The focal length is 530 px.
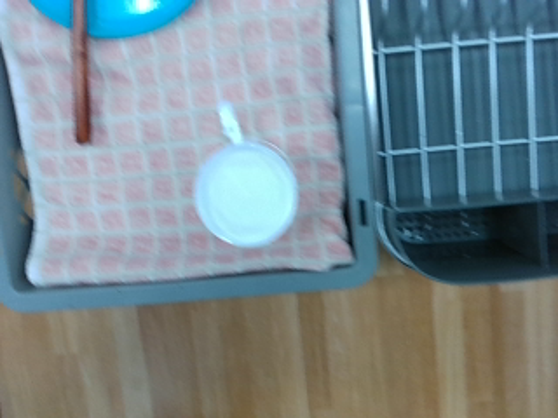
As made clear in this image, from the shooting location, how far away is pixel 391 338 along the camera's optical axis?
53.7 centimetres

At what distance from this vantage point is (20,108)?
16.68 inches

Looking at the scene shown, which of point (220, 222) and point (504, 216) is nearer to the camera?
point (220, 222)

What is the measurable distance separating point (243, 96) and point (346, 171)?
99 millimetres

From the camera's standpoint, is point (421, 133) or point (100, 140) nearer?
point (100, 140)

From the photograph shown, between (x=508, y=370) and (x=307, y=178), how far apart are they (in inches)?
12.03

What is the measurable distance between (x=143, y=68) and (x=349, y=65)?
0.519 feet

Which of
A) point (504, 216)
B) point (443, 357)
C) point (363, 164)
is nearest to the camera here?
point (363, 164)

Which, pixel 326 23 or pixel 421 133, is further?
pixel 421 133

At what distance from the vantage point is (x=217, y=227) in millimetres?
343

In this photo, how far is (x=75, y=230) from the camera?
431mm

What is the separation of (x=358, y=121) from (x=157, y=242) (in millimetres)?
184

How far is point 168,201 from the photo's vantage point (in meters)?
0.421

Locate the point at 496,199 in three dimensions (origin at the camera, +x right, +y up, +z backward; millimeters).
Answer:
(153, 6, -393)

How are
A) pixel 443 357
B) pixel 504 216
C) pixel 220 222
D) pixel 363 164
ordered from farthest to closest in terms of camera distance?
pixel 443 357 → pixel 504 216 → pixel 363 164 → pixel 220 222

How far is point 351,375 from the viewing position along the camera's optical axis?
0.545 m

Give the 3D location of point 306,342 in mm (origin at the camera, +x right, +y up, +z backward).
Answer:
(18, -136, -539)

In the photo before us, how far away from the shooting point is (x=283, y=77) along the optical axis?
0.405 metres

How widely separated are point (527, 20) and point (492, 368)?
1.091ft

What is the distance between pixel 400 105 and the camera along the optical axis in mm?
467

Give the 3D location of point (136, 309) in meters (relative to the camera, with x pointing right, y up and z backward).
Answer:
(-0.151, -0.102, -0.536)

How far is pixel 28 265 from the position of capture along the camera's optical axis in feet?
1.370

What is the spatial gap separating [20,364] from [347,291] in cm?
34.4
